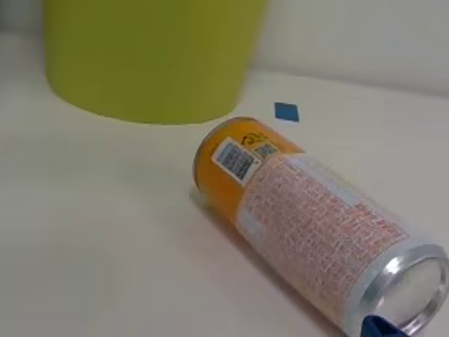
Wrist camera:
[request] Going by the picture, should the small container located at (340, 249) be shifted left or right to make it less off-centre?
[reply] left
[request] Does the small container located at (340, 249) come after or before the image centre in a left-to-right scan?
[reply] after
